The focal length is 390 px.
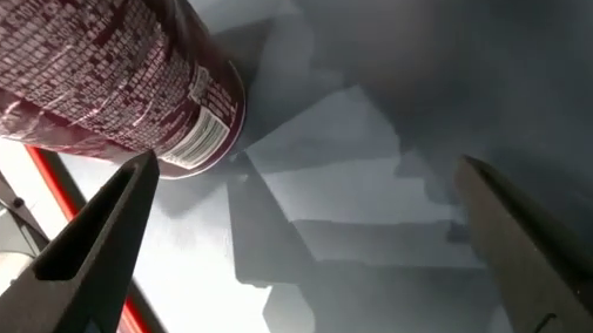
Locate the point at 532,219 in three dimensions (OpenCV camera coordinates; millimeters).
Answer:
(56, 13, 93)

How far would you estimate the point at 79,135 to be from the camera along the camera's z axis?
11.0 cm

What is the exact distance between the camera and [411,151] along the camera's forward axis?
0.183 meters

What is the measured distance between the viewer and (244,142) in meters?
0.190

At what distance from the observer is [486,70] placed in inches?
7.37

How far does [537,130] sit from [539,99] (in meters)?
0.015

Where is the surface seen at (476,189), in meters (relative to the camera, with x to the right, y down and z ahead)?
(0.051, 0.007, 0.111)

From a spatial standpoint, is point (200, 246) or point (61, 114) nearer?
point (61, 114)

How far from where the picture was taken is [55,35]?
0.256ft

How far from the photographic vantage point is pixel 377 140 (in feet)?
0.608

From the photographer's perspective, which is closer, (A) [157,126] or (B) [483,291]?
(A) [157,126]

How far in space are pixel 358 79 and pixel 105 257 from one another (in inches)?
5.75

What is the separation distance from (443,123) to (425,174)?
0.026 metres

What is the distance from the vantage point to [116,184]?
0.101 m

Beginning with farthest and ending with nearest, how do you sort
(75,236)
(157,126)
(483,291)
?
(483,291) → (157,126) → (75,236)

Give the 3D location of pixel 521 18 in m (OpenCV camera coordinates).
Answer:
(0.108, -0.072, 0.190)

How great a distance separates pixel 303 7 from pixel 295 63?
3.1cm

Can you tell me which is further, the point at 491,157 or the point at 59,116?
the point at 491,157

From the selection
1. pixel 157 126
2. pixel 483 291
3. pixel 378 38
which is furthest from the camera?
pixel 378 38

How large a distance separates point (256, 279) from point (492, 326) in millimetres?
105

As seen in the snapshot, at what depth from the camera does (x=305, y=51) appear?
197mm

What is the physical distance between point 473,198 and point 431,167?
0.227 ft

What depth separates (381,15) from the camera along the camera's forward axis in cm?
19.7
